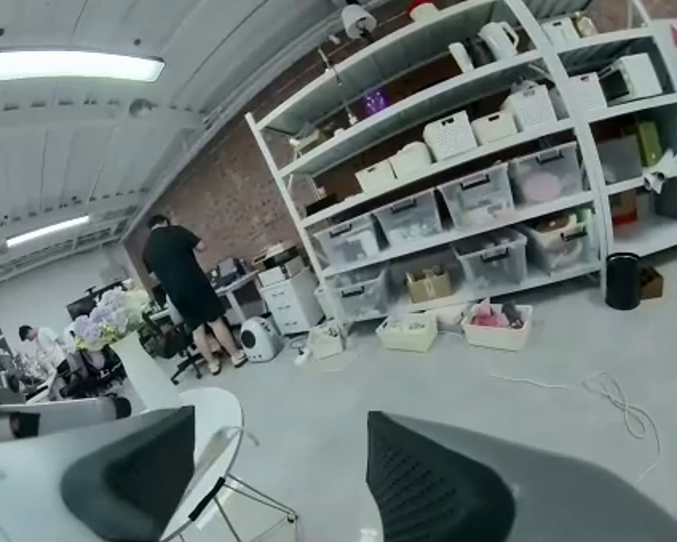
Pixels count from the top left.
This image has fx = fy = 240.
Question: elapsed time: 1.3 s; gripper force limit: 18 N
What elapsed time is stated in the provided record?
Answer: 1.3 s

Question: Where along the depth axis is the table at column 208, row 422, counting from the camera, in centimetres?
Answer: Roughly 38 cm.

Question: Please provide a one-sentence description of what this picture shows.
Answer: The picture shows a tilted view of an indoor workspace with storage shelves full of bins along a brick wall, people at work on the left, and two dark-tipped gripper fingers in the foreground.

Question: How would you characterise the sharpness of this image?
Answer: Somewhat soft, with limited fine detail.

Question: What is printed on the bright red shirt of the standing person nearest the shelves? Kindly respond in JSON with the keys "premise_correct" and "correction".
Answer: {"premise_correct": false, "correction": "The standing person nearest the shelves is wearing a black shirt, not a bright red one."}

